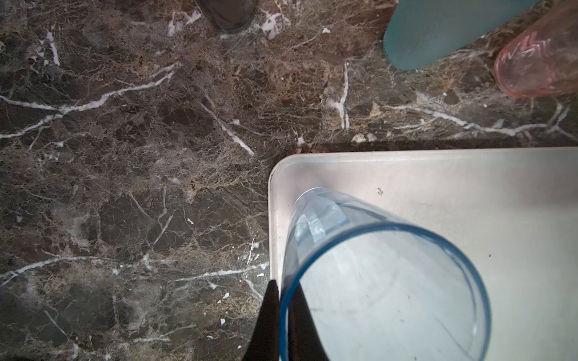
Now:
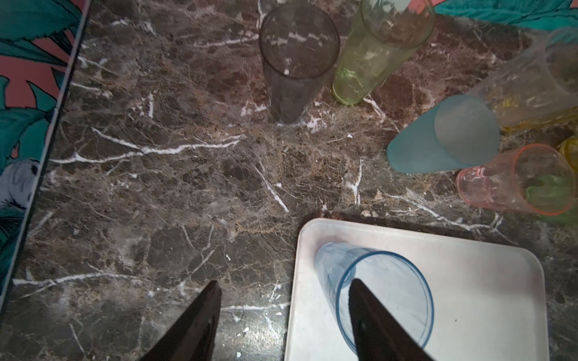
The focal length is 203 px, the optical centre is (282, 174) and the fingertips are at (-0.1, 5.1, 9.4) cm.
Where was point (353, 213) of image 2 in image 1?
[341, 141]
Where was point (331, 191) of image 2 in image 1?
[308, 117]
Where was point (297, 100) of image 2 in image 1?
out of view
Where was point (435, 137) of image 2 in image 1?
out of view
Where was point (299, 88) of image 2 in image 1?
out of view
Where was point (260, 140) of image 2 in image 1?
[201, 66]
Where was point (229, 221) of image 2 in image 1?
[183, 179]
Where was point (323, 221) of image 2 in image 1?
[299, 159]
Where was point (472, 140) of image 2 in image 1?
out of view
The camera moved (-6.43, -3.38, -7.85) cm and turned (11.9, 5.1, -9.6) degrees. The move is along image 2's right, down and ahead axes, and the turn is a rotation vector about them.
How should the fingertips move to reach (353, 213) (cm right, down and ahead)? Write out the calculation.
In image 1: (341, 141)
Lens distortion: small
Corrected for the turn = (341, 141) rotated by (-11.9, -5.1, 9.6) degrees = (323, 192)
Shift in x = 323 - 353 = -30 px
Pixels from centre = 323 - 282 = 41 px
Depth = (focal length · move right - pixels from centre · move ahead) / shift = (203 · (-6.43) - 41 · (-7.85)) / (-30) = (-1305.29 - (-321.85)) / (-30) = -983.44 / (-30) = 32.8 cm
Right of the camera ≈ 11.5 cm
Down from the camera ≈ 6.0 cm
From the fingertips = (right, down, depth) - fingertips = (11.5, 6.0, 32.8) - (-0.1, 5.1, 9.4) = (11.6, 0.9, 23.4) cm
Between the fingers? no
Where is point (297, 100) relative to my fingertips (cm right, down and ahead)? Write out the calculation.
In image 1: out of view, so can't triangulate
Depth by eye ≈ 24.4 cm
Right of the camera ≈ 1.7 cm
Down from the camera ≈ -8.3 cm
From the fingertips = (right, down, depth) - fingertips = (1.7, -8.3, 24.4) - (-0.1, 5.1, 9.4) = (1.8, -13.4, 15.0) cm
Between the fingers? no
